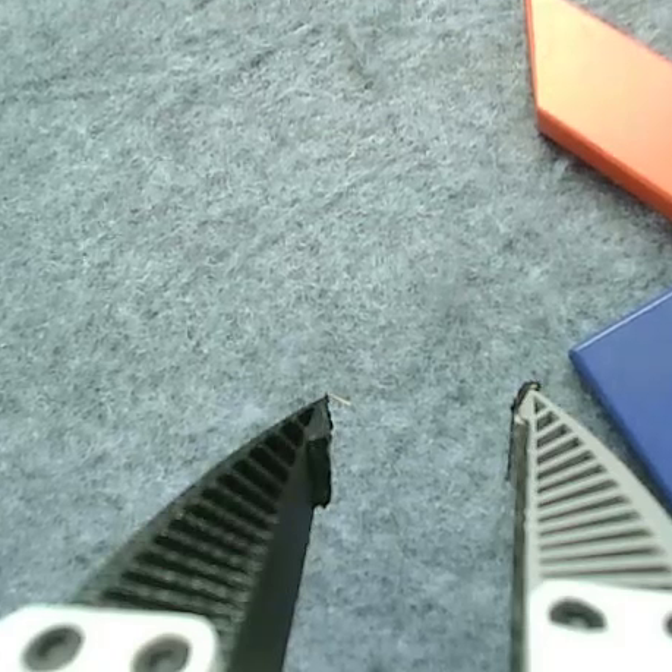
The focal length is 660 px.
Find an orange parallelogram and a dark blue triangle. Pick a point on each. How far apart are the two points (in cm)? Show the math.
Orange parallelogram: pixel (628, 112), depth ≈ 14.0 cm
Dark blue triangle: pixel (671, 371), depth ≈ 12.8 cm
Offset across the image ≈ 5.4 cm
Depth offset = 14.0 - 12.8 = 1.2 cm
Total distance = √(offset across the image² + depth offset²) = √(5.4² + 1.2²) = 5.5 cm
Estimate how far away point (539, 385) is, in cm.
14.1
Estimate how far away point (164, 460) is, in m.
0.161
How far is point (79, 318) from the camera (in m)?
0.175
